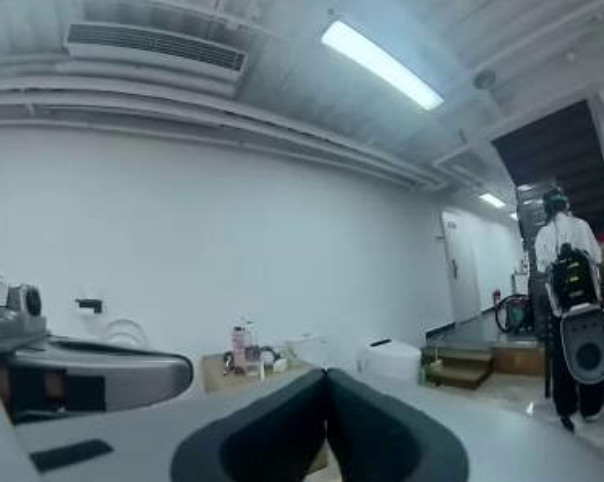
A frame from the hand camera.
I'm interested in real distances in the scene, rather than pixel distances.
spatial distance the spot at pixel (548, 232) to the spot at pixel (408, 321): 7 ft.
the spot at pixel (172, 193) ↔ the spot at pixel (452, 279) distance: 13 ft.
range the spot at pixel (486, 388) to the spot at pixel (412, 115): 9 ft.
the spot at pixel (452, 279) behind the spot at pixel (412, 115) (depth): 4 ft.
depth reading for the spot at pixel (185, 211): 6 ft.
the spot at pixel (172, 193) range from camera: 6 ft.
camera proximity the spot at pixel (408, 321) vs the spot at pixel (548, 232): The spot at pixel (548, 232).
